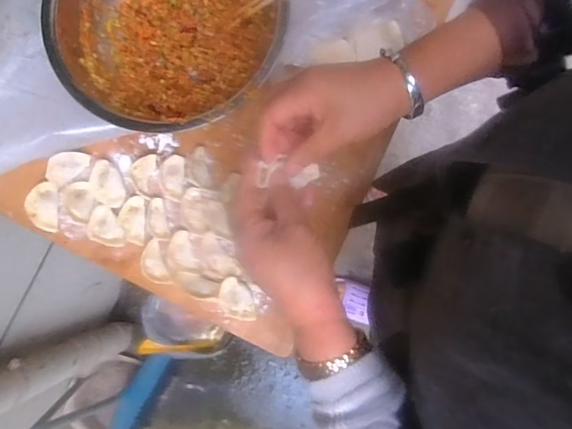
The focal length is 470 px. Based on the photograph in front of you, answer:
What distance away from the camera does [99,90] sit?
55.1cm

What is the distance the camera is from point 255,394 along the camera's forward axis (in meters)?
1.423

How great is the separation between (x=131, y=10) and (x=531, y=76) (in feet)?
1.581

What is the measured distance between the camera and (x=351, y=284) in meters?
1.407

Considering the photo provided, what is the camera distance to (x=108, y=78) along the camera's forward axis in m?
0.574

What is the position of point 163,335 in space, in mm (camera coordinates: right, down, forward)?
(-289, 280, 1125)

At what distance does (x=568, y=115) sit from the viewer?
0.830 feet

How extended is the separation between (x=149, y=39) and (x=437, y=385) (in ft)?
1.695

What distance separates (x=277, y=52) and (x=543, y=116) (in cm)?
32.3

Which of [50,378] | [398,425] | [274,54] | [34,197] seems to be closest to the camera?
[398,425]

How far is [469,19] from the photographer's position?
0.357 meters

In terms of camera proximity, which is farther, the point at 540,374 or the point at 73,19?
the point at 73,19

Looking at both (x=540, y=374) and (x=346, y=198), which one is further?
(x=346, y=198)

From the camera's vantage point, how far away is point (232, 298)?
58.6 cm

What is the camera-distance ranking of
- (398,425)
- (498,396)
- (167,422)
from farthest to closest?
(167,422), (398,425), (498,396)

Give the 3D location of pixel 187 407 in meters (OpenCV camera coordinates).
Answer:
(-0.287, 0.550, 1.403)

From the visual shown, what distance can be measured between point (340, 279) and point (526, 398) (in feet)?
3.936

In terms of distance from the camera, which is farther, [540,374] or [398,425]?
[398,425]

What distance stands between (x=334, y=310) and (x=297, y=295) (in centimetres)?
2.9

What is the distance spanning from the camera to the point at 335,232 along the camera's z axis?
59.2cm

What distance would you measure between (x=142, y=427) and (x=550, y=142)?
4.601 ft

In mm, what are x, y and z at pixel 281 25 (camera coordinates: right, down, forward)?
(-6, -217, 522)

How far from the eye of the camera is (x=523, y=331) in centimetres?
22.9
